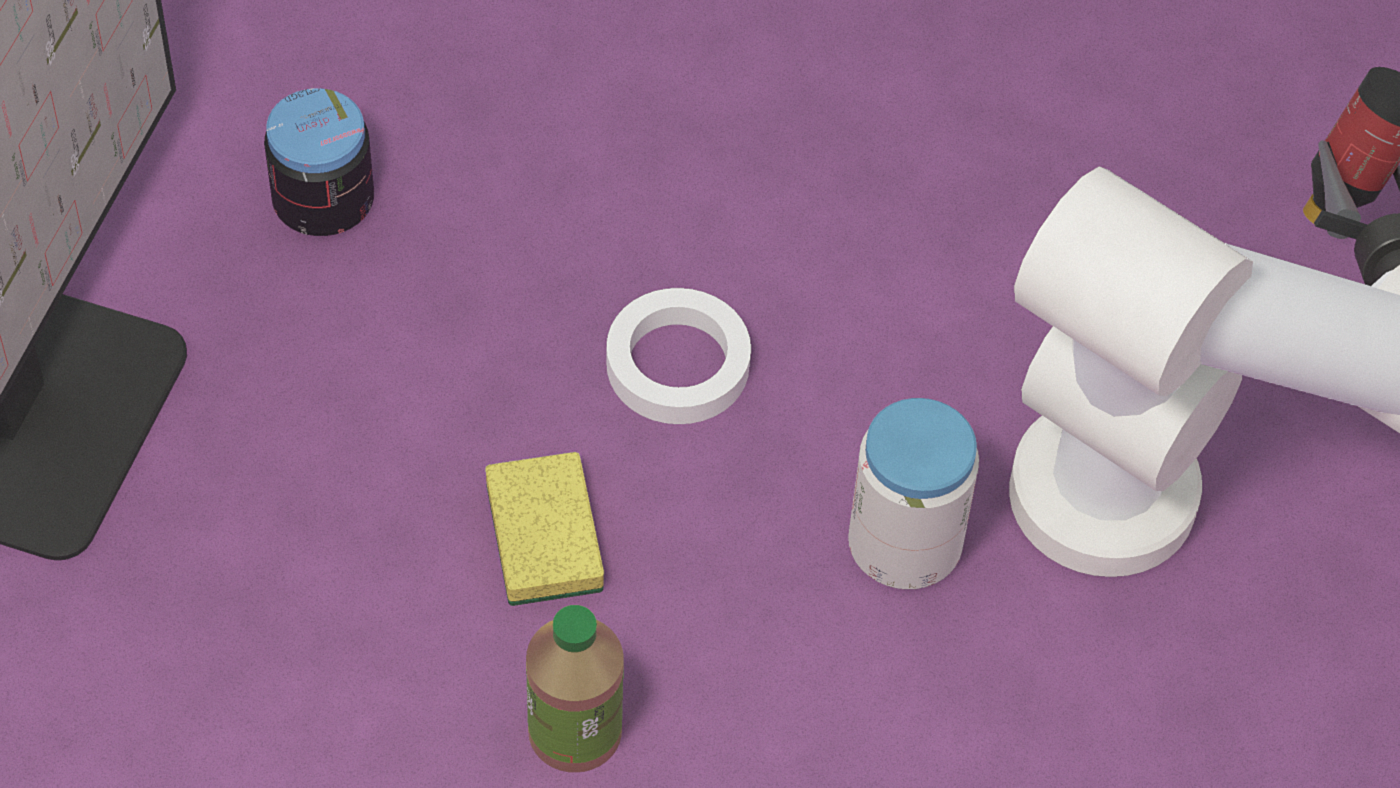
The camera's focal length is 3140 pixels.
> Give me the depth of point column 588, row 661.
Point column 588, row 661 sits about 2.14m away.
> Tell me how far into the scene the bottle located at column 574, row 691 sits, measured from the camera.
Its depth is about 2.15m.
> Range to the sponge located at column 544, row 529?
That's 2.32m.
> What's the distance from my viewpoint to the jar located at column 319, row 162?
Close to 2.42m.
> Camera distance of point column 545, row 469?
2.35m or so.
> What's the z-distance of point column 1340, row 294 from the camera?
That's 2.14m.
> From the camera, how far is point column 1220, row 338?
The camera is 2.09m from point column 1220, row 338.
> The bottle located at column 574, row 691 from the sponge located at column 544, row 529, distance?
I get 0.20m.
